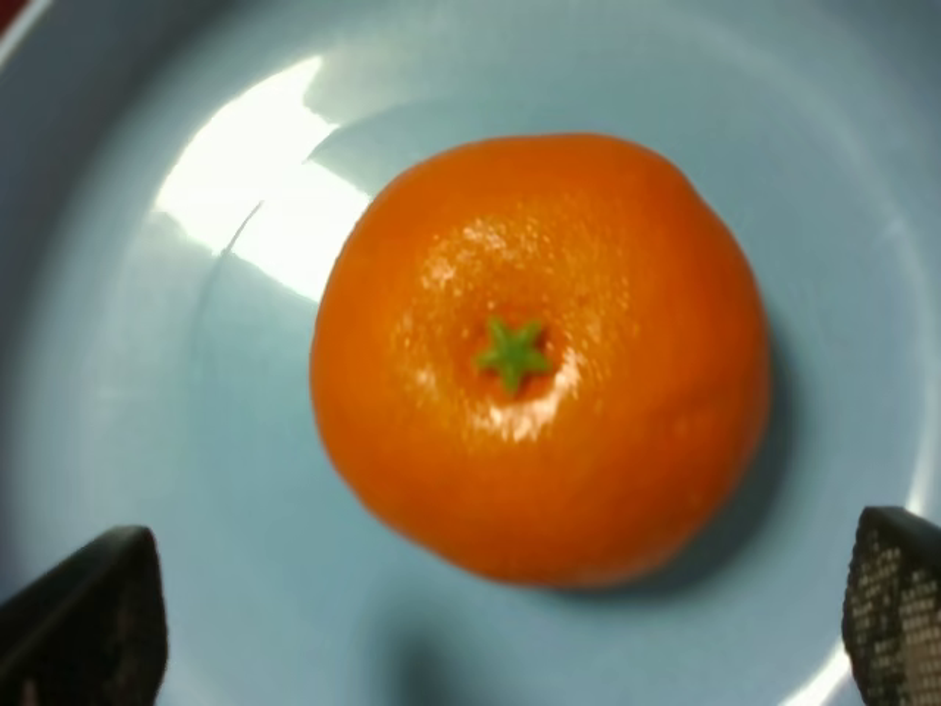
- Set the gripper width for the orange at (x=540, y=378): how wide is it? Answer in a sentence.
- Width-wise, the orange at (x=540, y=378) comes in at 7.2 centimetres.
